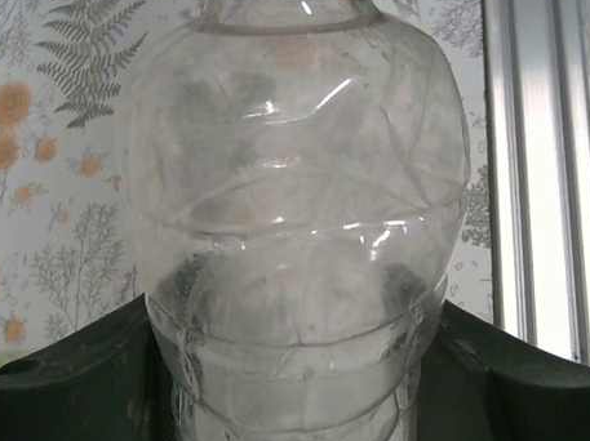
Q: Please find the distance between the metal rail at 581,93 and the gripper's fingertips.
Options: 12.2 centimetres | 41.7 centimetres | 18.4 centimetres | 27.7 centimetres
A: 27.7 centimetres
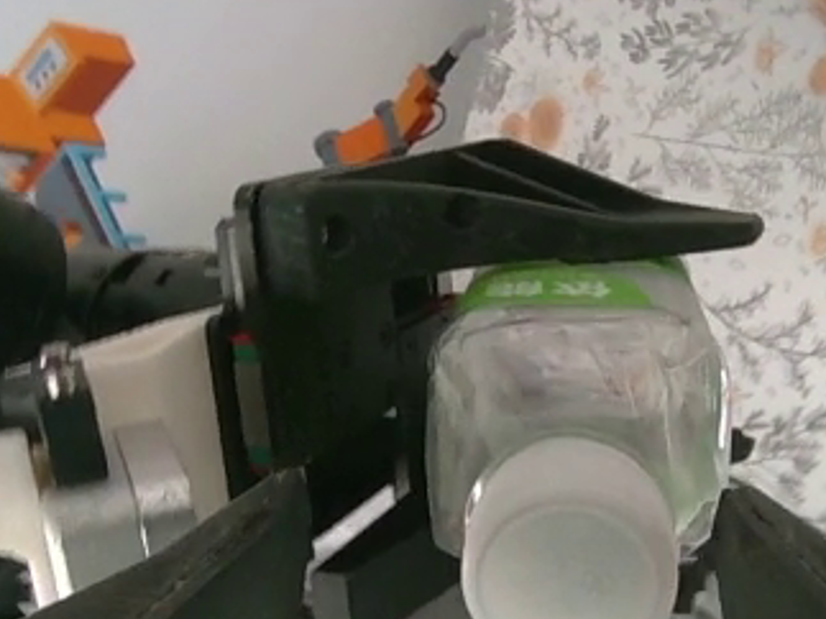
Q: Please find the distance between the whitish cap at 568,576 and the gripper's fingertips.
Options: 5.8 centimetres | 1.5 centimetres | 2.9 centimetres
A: 1.5 centimetres
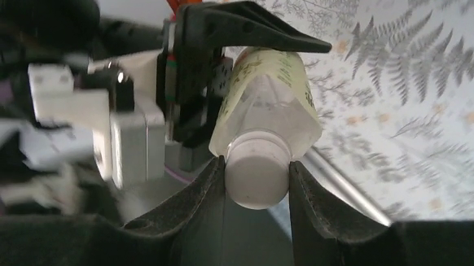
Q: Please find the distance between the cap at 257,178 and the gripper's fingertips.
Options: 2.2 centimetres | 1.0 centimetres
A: 1.0 centimetres
